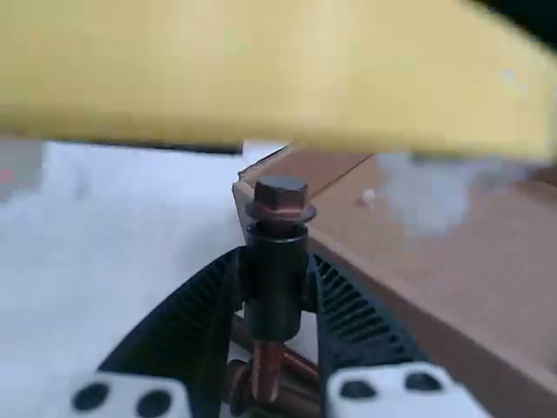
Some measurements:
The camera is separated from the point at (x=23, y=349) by 181 millimetres.
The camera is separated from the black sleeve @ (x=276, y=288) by 115 millimetres.
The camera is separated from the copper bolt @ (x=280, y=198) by 109 millimetres.
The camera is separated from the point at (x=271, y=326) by 120 millimetres.
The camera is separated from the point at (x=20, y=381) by 168 millimetres.
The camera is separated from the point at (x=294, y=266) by 112 millimetres.
